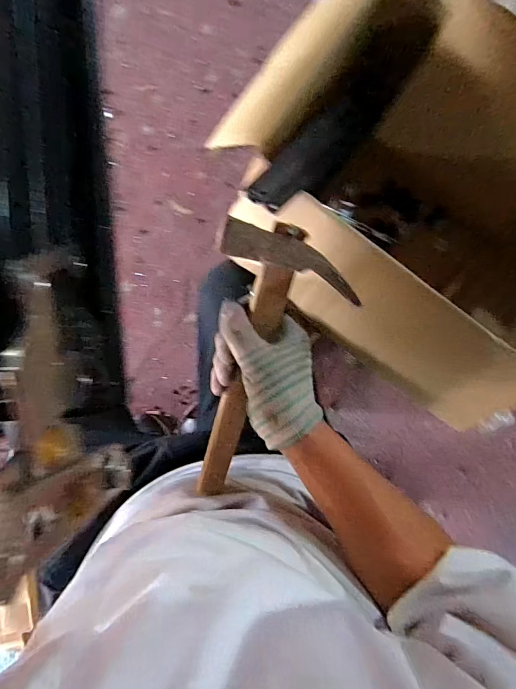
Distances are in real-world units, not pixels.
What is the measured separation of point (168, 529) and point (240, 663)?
0.14 metres

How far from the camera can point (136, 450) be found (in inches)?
19.99

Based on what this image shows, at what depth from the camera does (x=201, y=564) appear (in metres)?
0.30

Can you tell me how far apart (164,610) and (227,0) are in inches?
55.81

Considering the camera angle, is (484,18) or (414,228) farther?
(414,228)

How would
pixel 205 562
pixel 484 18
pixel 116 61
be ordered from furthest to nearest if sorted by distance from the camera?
pixel 116 61 > pixel 484 18 > pixel 205 562

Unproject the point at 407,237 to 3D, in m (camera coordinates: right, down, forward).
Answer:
(0.257, -0.185, 0.637)

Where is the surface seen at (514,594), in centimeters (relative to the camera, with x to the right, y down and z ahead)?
(18.5, 18.1, 27.0)

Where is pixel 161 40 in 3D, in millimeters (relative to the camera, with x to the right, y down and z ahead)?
(-269, -845, 1026)

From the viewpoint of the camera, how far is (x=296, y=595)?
28.2cm

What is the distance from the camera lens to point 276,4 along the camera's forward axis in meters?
1.06

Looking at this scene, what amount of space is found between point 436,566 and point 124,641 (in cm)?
24.3

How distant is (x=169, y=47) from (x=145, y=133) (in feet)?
0.88

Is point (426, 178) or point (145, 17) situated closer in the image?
point (426, 178)

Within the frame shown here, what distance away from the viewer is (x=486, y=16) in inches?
18.21

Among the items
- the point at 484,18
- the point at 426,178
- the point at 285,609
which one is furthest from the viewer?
the point at 426,178

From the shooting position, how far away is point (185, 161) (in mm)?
1022

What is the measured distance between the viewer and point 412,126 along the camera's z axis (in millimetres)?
561

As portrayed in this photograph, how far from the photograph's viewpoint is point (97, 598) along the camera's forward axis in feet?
0.96

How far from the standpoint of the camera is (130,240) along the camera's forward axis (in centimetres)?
101.3

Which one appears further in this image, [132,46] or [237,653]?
[132,46]

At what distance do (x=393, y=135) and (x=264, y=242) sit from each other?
418mm

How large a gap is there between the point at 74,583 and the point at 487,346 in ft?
1.68
